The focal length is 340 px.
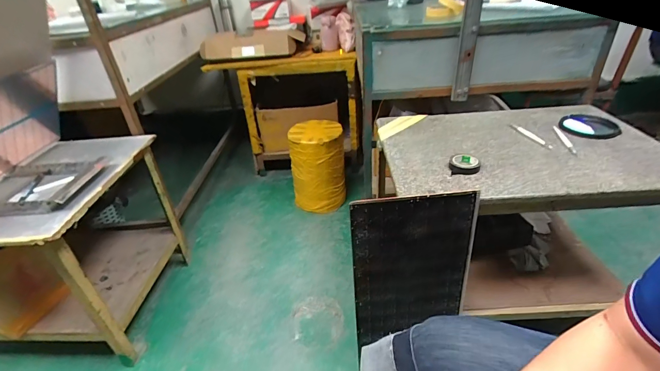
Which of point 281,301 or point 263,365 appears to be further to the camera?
point 281,301

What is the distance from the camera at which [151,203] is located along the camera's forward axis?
1.673m

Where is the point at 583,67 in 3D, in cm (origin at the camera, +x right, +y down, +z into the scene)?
(72.7, -33.8, 98.0)

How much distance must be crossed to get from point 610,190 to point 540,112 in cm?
41.4

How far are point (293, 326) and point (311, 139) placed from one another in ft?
2.154

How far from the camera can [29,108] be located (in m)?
0.914

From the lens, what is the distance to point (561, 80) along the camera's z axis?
1.038 meters

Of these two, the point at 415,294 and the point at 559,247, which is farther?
the point at 559,247

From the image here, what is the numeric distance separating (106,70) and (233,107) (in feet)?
3.076

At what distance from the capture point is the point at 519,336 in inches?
18.44

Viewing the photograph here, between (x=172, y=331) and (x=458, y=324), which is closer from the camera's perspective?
(x=458, y=324)

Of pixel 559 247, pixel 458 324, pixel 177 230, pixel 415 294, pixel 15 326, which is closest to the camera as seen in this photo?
pixel 458 324

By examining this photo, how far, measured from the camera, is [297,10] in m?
1.493

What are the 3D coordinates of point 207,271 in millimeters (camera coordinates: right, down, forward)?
(-427, 300, 1191)

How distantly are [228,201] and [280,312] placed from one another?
623 millimetres

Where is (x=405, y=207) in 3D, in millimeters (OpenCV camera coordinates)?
(141, 41, 643)

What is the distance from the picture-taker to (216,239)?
1342mm

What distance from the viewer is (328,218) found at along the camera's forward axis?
4.685 ft

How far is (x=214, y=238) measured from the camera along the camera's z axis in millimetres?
1346

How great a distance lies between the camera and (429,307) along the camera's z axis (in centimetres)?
77.2

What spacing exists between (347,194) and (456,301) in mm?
832

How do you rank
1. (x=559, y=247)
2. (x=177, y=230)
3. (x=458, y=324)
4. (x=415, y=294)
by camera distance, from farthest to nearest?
(x=177, y=230)
(x=559, y=247)
(x=415, y=294)
(x=458, y=324)

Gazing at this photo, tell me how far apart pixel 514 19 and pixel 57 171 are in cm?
125.3
